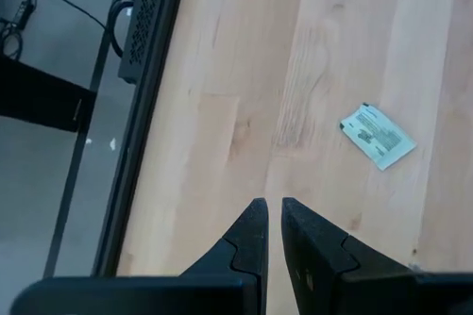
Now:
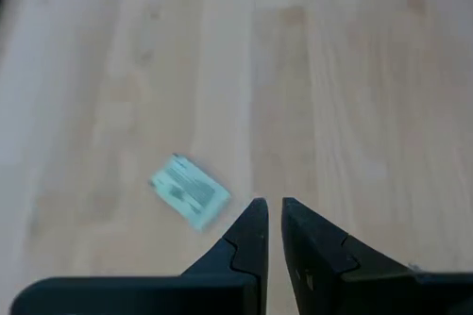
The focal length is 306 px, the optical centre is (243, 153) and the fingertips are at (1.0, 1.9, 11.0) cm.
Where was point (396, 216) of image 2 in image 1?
out of view
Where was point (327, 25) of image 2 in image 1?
out of view
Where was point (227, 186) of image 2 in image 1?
[412, 136]
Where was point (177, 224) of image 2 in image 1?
[361, 162]
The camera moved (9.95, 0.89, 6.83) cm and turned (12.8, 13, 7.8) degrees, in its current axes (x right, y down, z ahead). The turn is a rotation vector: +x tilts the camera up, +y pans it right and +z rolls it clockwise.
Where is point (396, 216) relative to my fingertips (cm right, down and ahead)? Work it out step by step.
In image 1: out of view, so can't triangulate
Depth by eye ≈ 19.9 cm
Right of the camera = (x − centre x) × depth / focal length = (396 − 243) × 19.9 / 306 = 9.9 cm
Down from the camera = (y − centre y) × depth / focal length = (216 − 153) × 19.9 / 306 = 4.1 cm
From the fingertips = (right, down, depth) − fingertips = (9.9, 4.1, 19.9) − (1.0, 1.9, 11.0) = (8.9, 2.2, 8.9) cm
Between the fingers? no
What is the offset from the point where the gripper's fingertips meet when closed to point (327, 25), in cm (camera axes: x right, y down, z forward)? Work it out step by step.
In image 1: out of view, so can't triangulate
Depth by eye ≈ 25.9 cm
Right of the camera = (x − centre x) × depth / focal length = (327 − 243) × 25.9 / 306 = 7.1 cm
Down from the camera = (y − centre y) × depth / focal length = (25 − 153) × 25.9 / 306 = -10.8 cm
From the fingertips = (right, down, depth) − fingertips = (7.1, -10.8, 25.9) − (1.0, 1.9, 11.0) = (6.1, -12.7, 14.9) cm
Between the fingers? no
